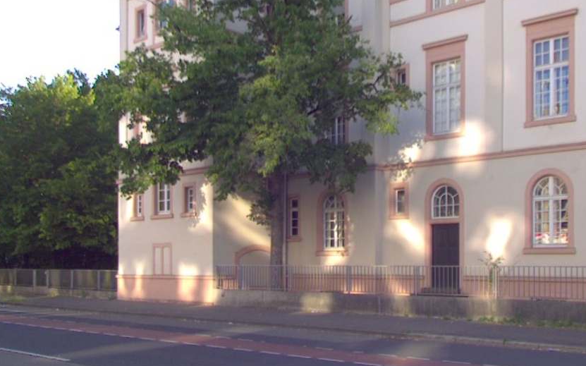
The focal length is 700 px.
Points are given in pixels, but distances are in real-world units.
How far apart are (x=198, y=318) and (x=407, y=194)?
27.8 ft

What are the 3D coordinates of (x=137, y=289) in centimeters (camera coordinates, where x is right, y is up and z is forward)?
(-611, -407, 2736)

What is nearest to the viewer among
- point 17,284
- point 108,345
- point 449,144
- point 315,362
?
point 315,362

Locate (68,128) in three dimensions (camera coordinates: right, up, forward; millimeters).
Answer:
(-11022, 2553, 34708)

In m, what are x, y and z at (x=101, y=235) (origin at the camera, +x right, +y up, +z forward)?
(-9.16, -2.44, 33.38)

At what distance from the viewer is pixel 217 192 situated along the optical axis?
82.0ft

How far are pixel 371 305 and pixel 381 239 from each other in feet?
17.3

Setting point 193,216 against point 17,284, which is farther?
point 17,284

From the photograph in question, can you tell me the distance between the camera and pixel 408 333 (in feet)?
51.1

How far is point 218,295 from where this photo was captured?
2414cm

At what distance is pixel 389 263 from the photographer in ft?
80.6

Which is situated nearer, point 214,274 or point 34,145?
point 214,274

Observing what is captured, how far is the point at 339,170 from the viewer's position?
22112mm

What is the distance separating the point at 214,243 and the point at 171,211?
2.54m

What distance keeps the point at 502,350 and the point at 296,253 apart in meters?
14.4

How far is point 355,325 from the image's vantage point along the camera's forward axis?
17.5 metres

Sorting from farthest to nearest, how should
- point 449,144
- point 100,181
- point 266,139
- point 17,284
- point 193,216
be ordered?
point 17,284
point 100,181
point 193,216
point 449,144
point 266,139

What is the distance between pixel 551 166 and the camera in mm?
20952

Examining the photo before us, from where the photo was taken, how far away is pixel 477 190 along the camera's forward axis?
22.6 m

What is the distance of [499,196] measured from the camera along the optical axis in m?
22.0

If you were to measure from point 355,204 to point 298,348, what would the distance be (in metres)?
12.4

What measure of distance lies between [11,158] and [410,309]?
948 inches

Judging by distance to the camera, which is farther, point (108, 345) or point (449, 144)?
point (449, 144)
